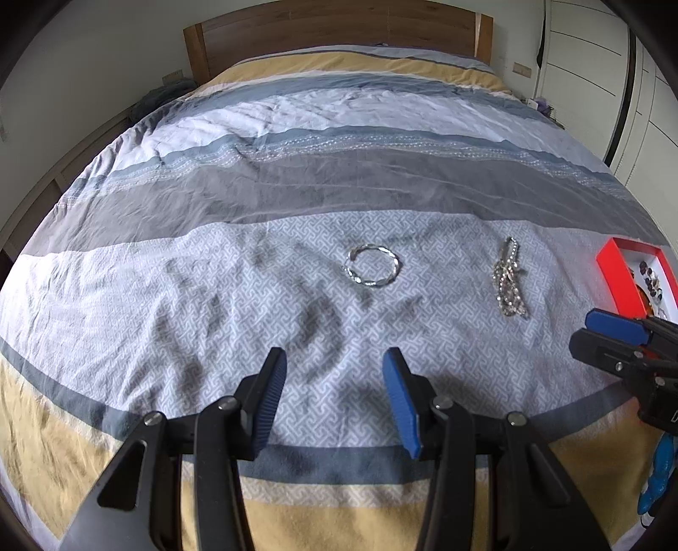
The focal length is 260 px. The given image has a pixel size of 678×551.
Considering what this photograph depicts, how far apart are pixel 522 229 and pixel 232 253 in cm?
27.3

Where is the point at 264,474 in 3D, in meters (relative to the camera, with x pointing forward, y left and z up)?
(0.114, 0.040, -0.106)

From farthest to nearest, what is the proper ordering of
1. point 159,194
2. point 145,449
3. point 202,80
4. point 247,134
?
point 202,80 → point 247,134 → point 159,194 → point 145,449

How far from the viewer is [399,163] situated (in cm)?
28.3

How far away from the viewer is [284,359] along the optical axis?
11.5cm

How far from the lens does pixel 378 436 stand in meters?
0.122

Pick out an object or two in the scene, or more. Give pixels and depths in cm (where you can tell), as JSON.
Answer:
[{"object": "twisted silver bangle", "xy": [373, 266]}, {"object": "wooden headboard", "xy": [339, 30]}, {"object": "striped bedspread", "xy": [296, 178], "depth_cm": 27.1}]

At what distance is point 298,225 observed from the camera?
8.63 inches

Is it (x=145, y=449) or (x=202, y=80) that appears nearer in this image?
(x=145, y=449)

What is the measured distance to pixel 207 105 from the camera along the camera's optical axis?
65.8cm

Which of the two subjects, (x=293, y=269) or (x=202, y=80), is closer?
(x=293, y=269)

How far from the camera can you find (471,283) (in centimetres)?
17.9

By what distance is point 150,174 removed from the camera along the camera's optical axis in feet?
1.130

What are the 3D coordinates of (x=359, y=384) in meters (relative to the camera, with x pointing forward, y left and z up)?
(0.141, -0.013, -0.056)

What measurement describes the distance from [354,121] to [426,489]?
0.499 metres

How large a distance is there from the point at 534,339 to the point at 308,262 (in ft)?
0.598

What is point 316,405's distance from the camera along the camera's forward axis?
13.6cm

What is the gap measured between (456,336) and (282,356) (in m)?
0.109
